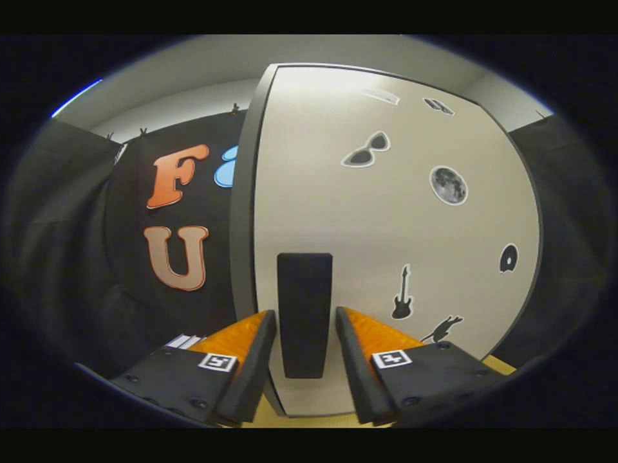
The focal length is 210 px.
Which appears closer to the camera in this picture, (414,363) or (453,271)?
(414,363)

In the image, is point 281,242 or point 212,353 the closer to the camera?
point 212,353

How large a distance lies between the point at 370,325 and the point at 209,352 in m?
0.094

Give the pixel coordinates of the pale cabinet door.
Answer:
(396, 231)

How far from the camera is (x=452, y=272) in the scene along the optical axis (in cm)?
15.9

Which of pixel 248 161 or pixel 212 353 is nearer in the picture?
pixel 212 353

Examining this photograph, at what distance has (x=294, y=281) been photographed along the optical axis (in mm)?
151

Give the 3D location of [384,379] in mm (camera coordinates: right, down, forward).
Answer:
(28, 62, 55)

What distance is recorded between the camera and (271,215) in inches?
6.18

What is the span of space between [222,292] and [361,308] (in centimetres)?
53.1

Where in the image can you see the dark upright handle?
(304,314)

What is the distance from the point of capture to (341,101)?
0.161 metres

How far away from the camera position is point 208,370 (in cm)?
5.8

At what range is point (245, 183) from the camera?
6.19 inches

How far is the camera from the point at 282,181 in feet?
0.518

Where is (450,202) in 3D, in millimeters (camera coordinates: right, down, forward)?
(127, -32, 157)

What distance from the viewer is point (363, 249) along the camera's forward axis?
0.157 metres

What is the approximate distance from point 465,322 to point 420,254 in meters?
0.120

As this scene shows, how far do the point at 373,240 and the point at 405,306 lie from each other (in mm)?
74
